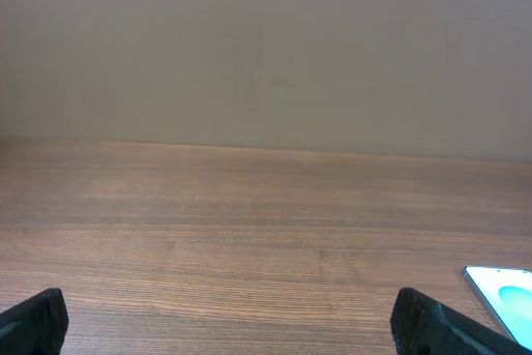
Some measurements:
Distance from the claw tips to the phone located at (525, 306) is estimated at 35.6 cm.
